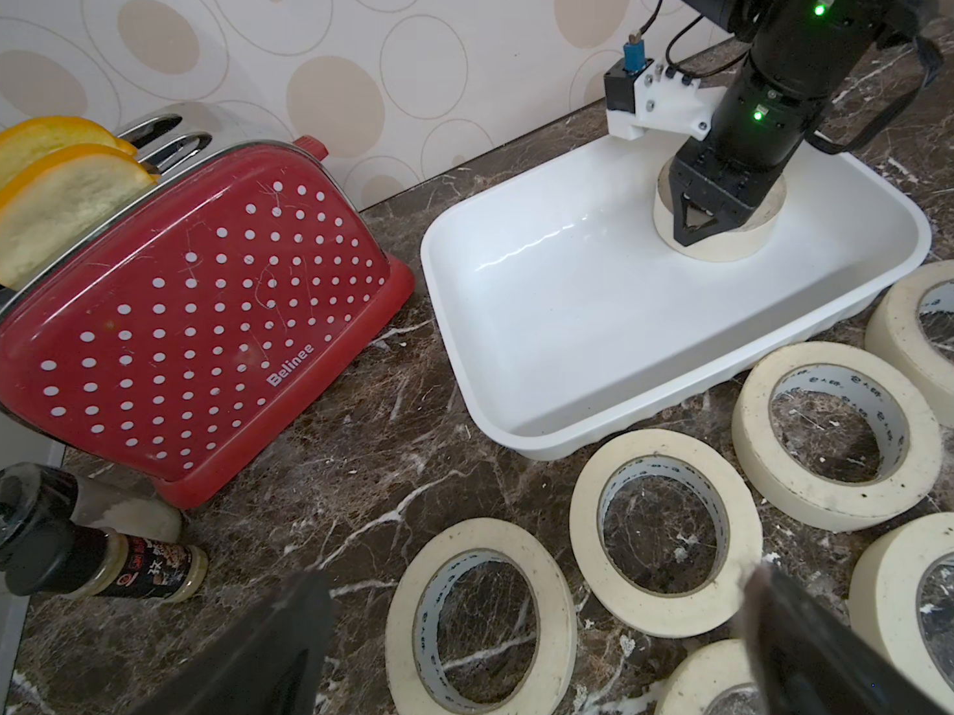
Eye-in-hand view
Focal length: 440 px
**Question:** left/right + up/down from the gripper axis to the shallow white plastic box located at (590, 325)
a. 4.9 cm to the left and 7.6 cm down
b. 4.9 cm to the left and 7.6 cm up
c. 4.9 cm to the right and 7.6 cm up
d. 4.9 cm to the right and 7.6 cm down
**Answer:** d

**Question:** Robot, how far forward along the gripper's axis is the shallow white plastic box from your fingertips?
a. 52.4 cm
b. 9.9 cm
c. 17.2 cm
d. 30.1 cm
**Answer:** d

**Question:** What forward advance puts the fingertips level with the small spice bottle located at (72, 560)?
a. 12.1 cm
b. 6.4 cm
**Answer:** a

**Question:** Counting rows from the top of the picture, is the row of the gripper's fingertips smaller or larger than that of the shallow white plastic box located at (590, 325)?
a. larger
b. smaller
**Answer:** a

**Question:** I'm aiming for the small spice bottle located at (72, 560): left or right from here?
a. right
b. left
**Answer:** b

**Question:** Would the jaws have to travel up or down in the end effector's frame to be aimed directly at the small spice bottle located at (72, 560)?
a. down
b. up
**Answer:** a

